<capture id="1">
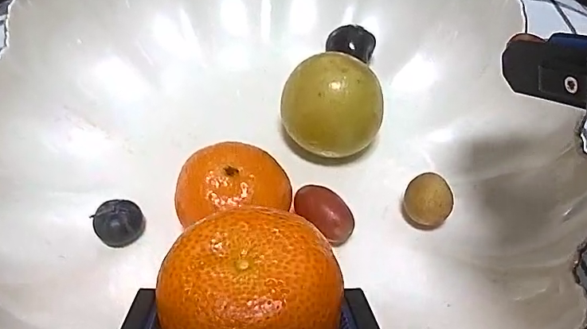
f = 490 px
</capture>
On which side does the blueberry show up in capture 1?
left
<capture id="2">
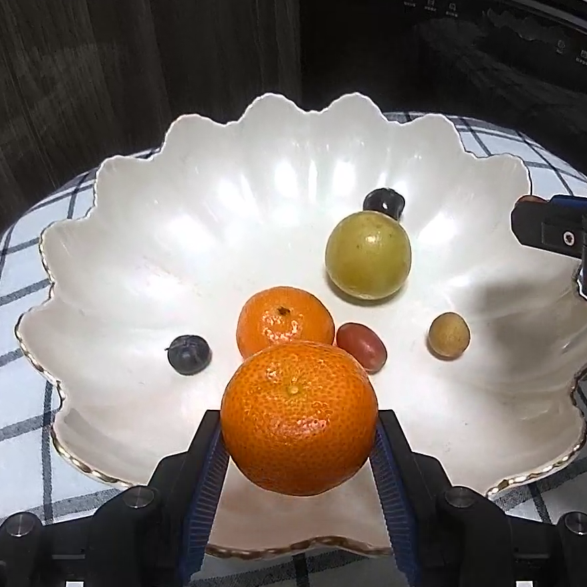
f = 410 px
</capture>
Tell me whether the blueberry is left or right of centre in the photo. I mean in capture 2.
left
